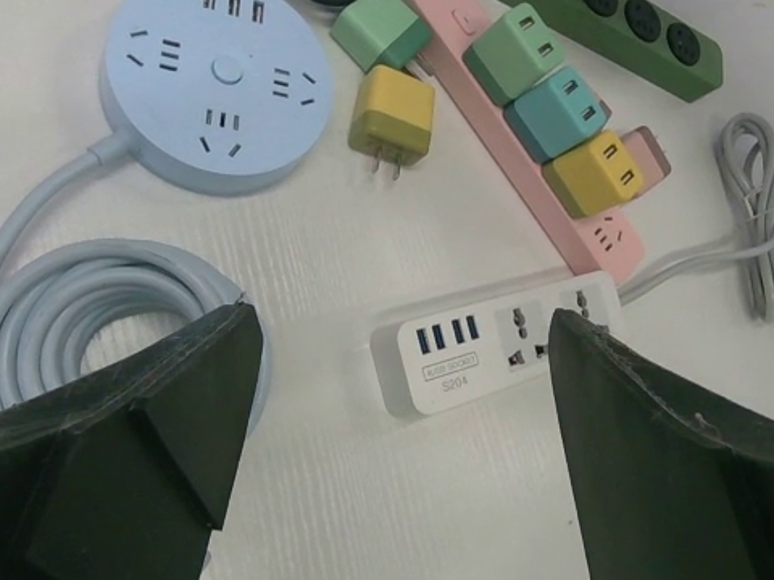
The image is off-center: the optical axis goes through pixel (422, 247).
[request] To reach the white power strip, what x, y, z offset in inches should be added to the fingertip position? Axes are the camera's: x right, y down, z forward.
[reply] (0.5, 1.6, 6.7)
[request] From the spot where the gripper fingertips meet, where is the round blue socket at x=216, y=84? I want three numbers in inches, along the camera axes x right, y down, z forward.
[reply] (-3.7, -3.7, 5.8)
